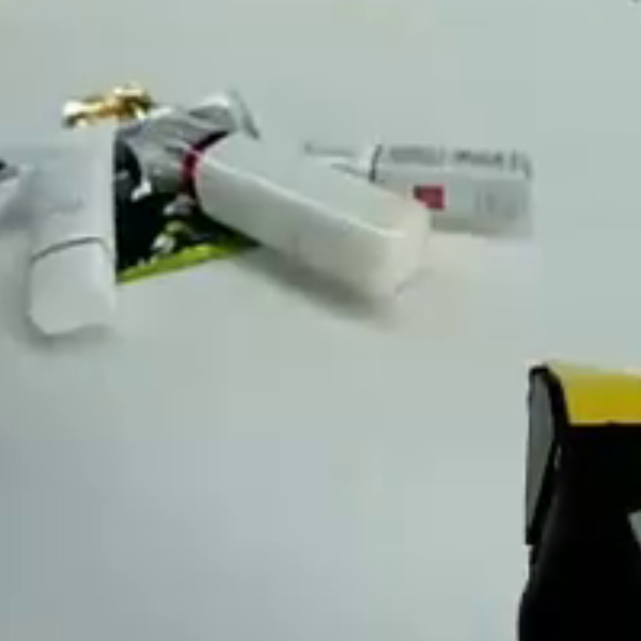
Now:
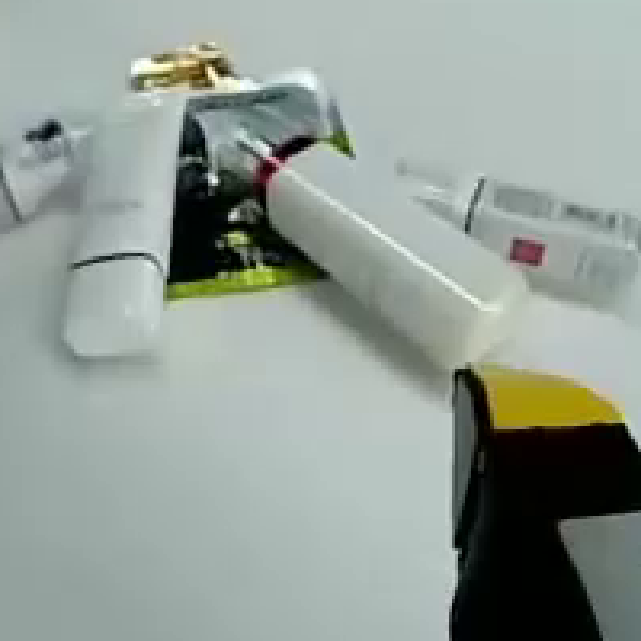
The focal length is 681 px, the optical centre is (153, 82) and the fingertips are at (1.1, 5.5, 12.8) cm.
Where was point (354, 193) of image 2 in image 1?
[272, 170]
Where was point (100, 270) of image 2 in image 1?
[57, 257]
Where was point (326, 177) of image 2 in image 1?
[245, 160]
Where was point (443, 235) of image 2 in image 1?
[355, 189]
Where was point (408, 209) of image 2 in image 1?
[321, 174]
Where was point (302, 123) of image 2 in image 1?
[219, 125]
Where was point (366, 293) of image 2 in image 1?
[295, 249]
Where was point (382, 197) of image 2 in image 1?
[297, 169]
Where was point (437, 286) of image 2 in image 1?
[351, 225]
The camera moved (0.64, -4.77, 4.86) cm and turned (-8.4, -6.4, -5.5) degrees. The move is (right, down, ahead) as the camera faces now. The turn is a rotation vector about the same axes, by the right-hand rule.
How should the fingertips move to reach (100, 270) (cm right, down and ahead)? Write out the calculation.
Match in image 1: (57, 257)
Lens distortion: small
Without the rotation = (57, 257) rotated by (8.4, 6.4, 5.5) degrees = (124, 147)
Disparity in y = 147 - 270 = -123 px
Pixels from centre = 147 - 82 = 65 px
Depth = (focal length * move down - pixels from centre * move ahead) / disparity = (681 * (-4.77) - 65 * 4.86) / (-123) = (-3248.37 - 315.9) / (-123) = -3564.27 / (-123) = 29.0 cm
Right of the camera: about -2.3 cm
Down from the camera: about 8.3 cm
Offset = (right, down, depth) - fingertips = (-2.3, 8.3, 29.0) - (1.1, 5.5, 12.8) = (-3.4, 2.8, 16.2) cm
If I closed now, would that point be between the fingertips? no
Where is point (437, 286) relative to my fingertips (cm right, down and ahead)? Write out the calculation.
Match in image 1: (351, 225)
Lens distortion: too large to triangulate
Depth: about 23.4 cm
Right of the camera: about 10.8 cm
Down from the camera: about 7.8 cm
Offset = (right, down, depth) - fingertips = (10.8, 7.8, 23.4) - (1.1, 5.5, 12.8) = (9.7, 2.3, 10.6) cm
If I closed now, would that point be between the fingertips? no
